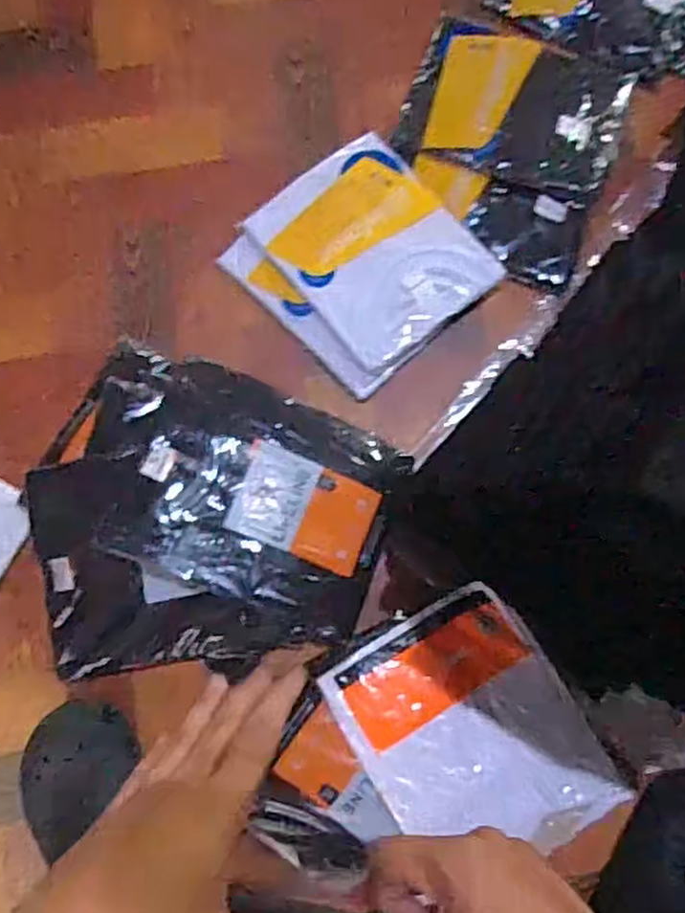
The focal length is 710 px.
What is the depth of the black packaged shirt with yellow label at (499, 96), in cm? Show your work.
Endpoints: (411, 84), (618, 142)
True span ≈ 25.3 cm
Apparent span = sqrt((618 - 411)^2 + (142 - 84)^2) = 215 px
Depth = focal length * true span / apparent span = 710 * 25.3 / 215 = 83.5 cm
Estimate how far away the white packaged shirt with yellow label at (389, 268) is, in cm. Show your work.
Endpoints: (303, 173), (440, 330)
True span ≈ 23.3 cm
Apparent span = sqrt((440 - 303)^2 + (330 - 173)^2) = 208 px
Depth = focal length * true span / apparent span = 710 * 23.3 / 208 = 79.5 cm
